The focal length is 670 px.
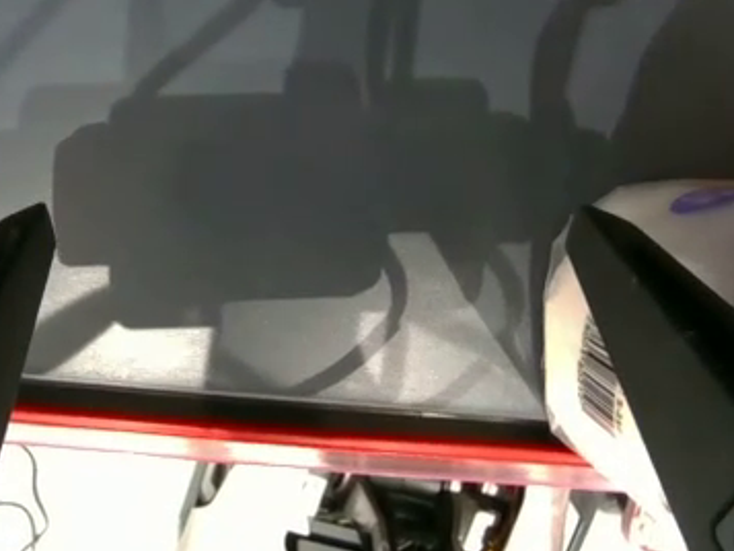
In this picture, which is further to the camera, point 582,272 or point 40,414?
point 40,414

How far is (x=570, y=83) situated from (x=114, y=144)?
11.4 centimetres

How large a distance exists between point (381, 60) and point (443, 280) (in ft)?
0.192

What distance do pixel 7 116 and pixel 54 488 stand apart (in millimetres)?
1196

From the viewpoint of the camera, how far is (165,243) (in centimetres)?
16.5

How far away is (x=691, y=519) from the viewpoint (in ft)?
0.331

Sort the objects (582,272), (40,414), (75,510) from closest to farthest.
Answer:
(582,272), (40,414), (75,510)

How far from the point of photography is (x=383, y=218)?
0.176 meters

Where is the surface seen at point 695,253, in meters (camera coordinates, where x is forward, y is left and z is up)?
(0.139, -0.061, 0.004)

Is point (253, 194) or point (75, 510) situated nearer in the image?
point (253, 194)

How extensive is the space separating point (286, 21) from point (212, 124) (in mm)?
31

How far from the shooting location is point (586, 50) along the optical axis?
0.575ft

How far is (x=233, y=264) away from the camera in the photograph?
170 millimetres

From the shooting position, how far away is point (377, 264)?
0.178 meters

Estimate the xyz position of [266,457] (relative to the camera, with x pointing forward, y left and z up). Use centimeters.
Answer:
(18.7, 2.8, -5.0)

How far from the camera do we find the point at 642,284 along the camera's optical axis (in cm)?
11.2

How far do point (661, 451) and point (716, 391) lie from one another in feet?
0.061

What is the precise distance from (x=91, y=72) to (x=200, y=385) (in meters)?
0.083

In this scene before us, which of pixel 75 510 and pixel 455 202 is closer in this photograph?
pixel 455 202

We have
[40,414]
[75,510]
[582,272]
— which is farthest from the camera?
[75,510]

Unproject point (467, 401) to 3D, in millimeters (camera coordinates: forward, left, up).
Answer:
(196, -27, -35)

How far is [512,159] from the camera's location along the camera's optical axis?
0.179m

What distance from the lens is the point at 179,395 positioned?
17.6 centimetres
